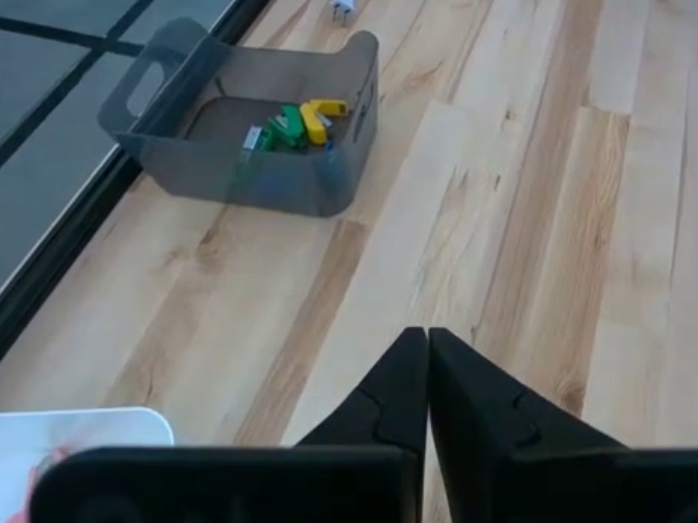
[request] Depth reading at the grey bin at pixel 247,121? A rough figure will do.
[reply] The camera is 469 mm from the grey bin at pixel 247,121.
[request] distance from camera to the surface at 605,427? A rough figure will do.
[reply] 290 mm from the camera.
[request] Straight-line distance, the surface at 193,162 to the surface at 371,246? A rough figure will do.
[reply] Roughly 150 mm in a straight line.
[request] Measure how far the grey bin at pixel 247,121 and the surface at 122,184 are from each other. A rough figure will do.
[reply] Roughly 125 mm.
